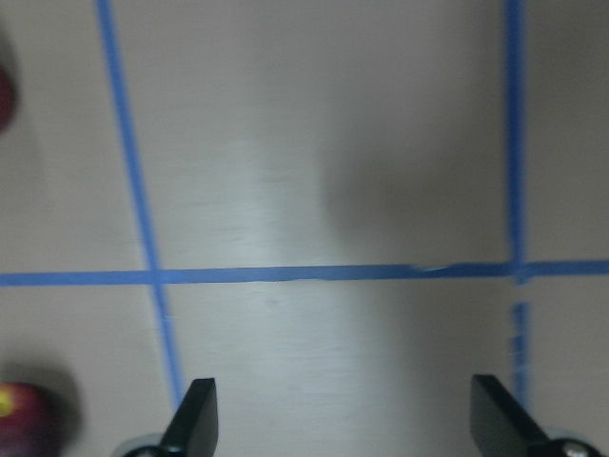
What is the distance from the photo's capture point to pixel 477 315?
0.287 metres

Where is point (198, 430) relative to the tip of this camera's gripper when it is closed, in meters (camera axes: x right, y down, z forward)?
(-0.043, -0.001, -0.037)

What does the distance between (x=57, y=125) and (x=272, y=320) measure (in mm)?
193

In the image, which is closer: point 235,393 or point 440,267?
point 440,267

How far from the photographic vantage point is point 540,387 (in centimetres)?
29.3

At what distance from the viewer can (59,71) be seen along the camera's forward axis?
0.280 meters

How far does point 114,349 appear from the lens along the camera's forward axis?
32.7 centimetres

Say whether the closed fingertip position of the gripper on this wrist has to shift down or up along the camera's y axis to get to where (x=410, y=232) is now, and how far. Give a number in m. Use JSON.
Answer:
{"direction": "up", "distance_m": 0.055}

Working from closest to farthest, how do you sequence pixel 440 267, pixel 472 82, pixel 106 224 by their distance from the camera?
pixel 472 82
pixel 440 267
pixel 106 224

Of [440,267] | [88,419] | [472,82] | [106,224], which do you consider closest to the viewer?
[472,82]

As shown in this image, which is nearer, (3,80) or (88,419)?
(3,80)

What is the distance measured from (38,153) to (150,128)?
0.272 feet

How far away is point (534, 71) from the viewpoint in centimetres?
24.8

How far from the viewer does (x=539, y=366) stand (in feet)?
0.952

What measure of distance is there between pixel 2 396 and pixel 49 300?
0.266ft

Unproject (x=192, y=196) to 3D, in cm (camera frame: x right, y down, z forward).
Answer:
(-7.6, -2.0, 29.0)

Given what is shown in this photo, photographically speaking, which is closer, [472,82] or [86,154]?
[472,82]

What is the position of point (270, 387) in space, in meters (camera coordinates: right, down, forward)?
(-0.027, 0.116, 0.319)

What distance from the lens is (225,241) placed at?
0.295 metres

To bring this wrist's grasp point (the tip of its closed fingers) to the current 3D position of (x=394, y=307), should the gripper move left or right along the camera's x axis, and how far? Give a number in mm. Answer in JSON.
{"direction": "right", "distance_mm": 45}

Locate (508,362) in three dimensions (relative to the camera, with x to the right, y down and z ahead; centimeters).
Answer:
(13.3, 8.9, 29.2)

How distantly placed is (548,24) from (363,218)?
14.9 cm

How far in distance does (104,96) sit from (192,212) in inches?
3.62

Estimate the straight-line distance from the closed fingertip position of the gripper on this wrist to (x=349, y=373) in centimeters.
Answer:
15.5

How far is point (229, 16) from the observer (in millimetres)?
260

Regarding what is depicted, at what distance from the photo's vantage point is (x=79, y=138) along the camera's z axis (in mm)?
290

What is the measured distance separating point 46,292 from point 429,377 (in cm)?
28.1
